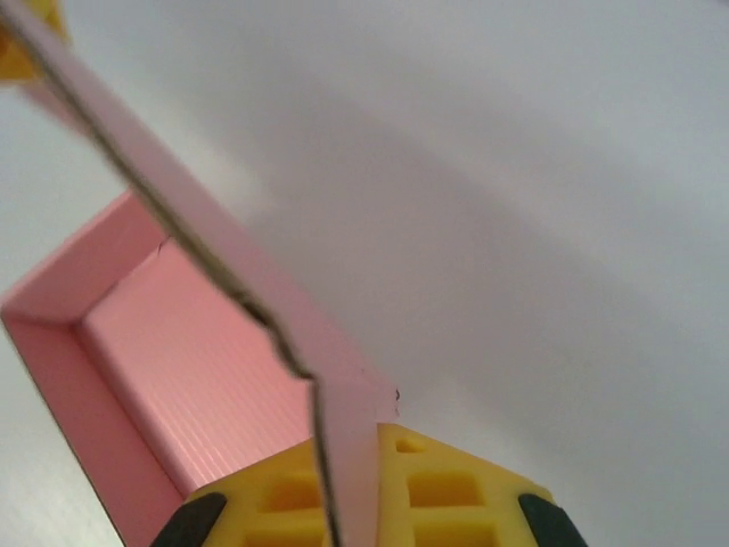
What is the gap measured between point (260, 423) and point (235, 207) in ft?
0.43

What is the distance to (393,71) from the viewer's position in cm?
32.3

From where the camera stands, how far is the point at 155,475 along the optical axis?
8.32 inches

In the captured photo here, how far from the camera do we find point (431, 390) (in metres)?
0.23

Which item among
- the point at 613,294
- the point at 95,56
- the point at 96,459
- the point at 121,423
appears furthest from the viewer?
the point at 95,56

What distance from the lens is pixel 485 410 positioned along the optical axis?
0.23 meters

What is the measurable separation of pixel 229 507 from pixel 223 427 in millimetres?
180

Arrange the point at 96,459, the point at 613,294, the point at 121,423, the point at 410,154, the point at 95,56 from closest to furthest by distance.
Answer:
the point at 96,459, the point at 121,423, the point at 613,294, the point at 410,154, the point at 95,56

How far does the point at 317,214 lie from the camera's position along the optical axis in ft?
0.91

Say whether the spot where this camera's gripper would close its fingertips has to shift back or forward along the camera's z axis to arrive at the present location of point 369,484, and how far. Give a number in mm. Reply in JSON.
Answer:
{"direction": "back", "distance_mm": 26}

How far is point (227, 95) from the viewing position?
317 millimetres

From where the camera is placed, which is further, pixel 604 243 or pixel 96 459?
pixel 604 243

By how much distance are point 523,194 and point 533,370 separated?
0.11 meters

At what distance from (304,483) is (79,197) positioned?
289mm

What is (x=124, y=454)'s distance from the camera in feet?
0.68

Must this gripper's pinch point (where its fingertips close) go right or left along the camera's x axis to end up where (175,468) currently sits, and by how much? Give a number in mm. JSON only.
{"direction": "left", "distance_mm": 95}

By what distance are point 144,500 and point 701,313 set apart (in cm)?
30.0

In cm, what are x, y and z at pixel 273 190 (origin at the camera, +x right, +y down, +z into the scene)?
(-5.9, -5.2, 28.4)

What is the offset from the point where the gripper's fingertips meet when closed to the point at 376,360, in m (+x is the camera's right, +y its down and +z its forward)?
(0.004, 0.012, 0.146)

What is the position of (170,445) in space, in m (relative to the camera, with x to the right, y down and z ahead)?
(-0.099, 0.087, 0.223)

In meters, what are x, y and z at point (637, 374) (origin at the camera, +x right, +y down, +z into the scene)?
(0.143, 0.054, 0.233)

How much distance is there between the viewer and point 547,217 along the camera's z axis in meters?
0.27

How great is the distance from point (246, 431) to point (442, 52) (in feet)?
0.95

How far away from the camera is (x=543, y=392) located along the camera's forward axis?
231mm

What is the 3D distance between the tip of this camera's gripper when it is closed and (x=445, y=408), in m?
0.14

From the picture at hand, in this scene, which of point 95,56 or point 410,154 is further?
point 95,56
